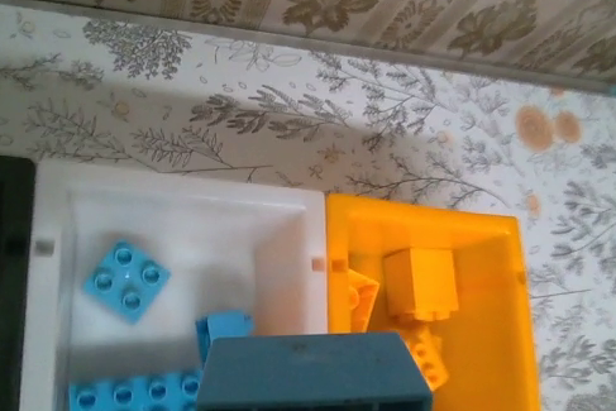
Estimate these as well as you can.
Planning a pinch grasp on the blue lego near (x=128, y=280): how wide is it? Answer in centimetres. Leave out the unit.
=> 3.1
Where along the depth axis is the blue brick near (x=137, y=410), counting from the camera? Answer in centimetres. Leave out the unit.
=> 23.5
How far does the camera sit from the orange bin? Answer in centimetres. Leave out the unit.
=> 28.2
